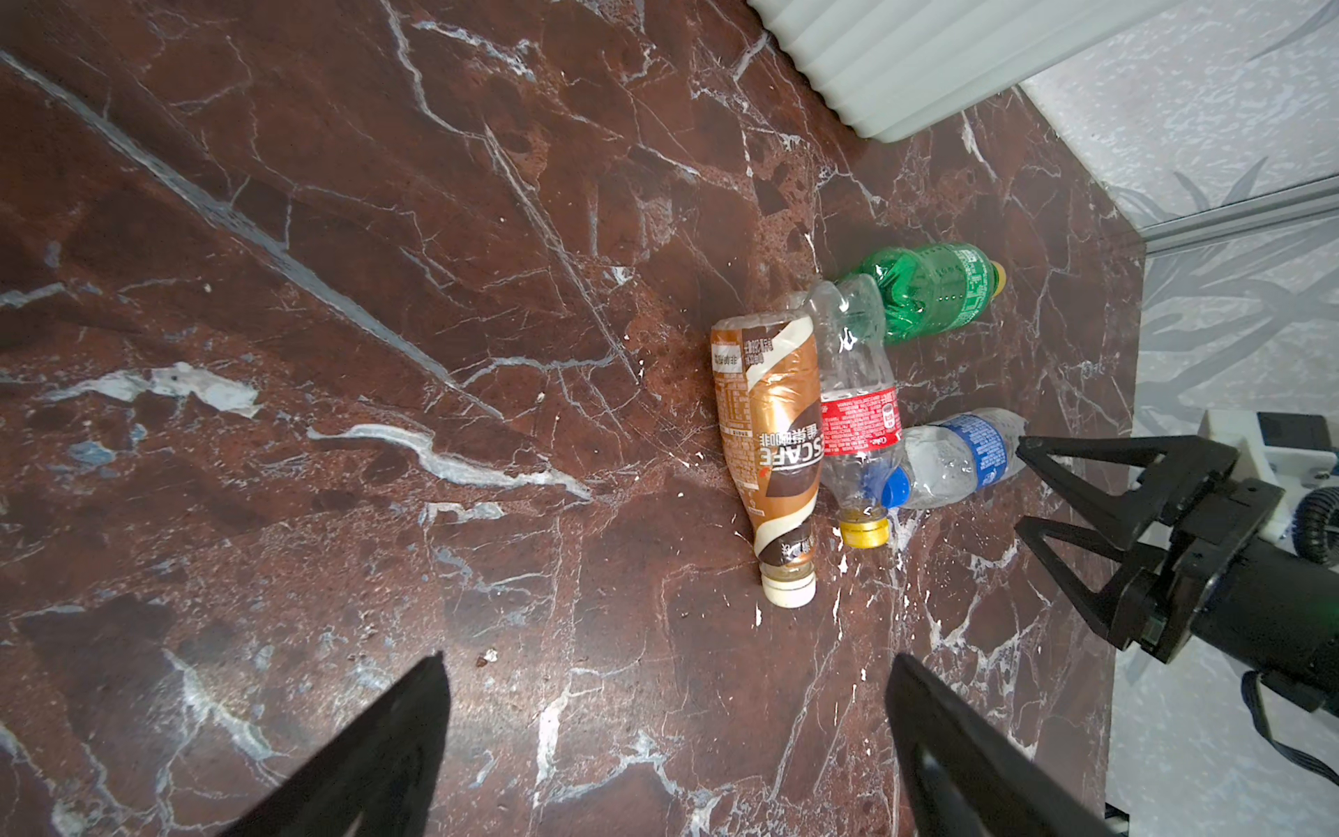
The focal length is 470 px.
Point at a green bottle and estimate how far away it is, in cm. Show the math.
Position in the image: (941, 283)
Edge pixels: (925, 247), (944, 331)
Size in the image = √((944 - 925)² + (331 - 247)²) = 86 px
Actual size ≈ 5.6 cm
Depth = focal length · actual size / size in the image = 470 · 5.6 / 86 = 30.6 cm
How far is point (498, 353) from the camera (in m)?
0.232
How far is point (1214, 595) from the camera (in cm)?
23.5
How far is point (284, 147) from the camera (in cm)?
19.3
